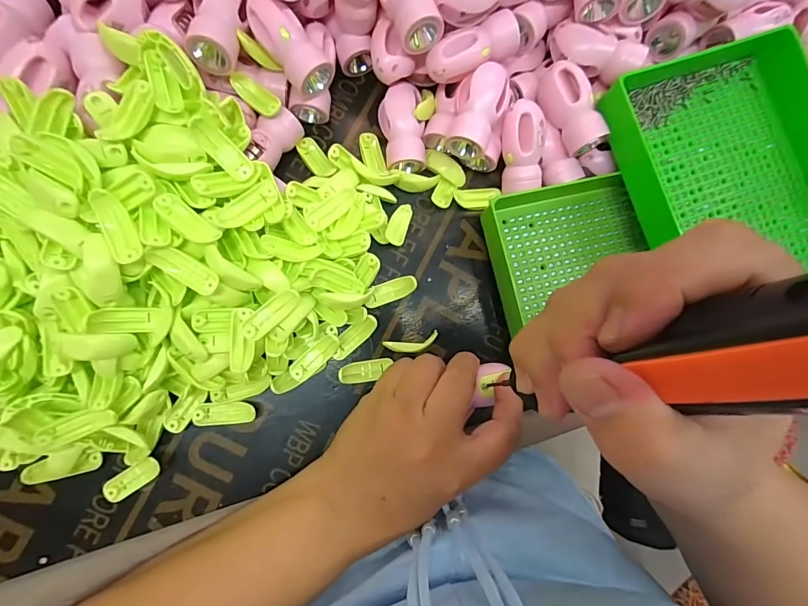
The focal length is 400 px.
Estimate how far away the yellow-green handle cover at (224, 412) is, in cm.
28.2
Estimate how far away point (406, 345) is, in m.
0.299
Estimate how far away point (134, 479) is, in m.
0.265
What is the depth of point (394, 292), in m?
0.304
